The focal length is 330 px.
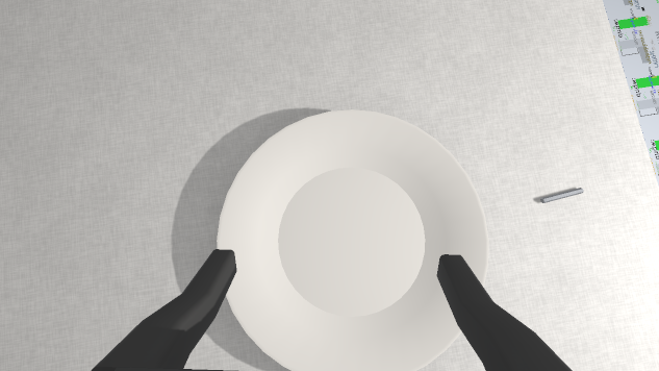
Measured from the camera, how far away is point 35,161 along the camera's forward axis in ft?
1.063

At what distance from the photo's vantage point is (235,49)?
345 millimetres

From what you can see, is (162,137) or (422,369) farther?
(162,137)

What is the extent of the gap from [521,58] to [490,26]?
0.048 meters

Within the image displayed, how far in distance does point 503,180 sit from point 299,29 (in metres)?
0.264

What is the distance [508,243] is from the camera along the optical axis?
32.4cm

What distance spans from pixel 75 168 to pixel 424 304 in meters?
0.364

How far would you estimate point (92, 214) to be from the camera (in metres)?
0.318

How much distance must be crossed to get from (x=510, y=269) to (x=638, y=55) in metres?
1.395

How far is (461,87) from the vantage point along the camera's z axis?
34.5 centimetres

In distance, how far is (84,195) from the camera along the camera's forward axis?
1.051 ft

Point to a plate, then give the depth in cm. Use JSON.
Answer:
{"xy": [350, 244], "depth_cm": 31.6}

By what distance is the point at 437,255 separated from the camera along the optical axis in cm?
31.2

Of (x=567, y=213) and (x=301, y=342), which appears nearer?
(x=301, y=342)

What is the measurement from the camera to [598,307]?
0.317 metres

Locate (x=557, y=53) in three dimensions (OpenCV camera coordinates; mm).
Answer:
(245, -141, 353)

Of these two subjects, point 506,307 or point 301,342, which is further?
point 506,307

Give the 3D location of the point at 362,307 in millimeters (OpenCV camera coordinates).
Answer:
(31, 115, 308)
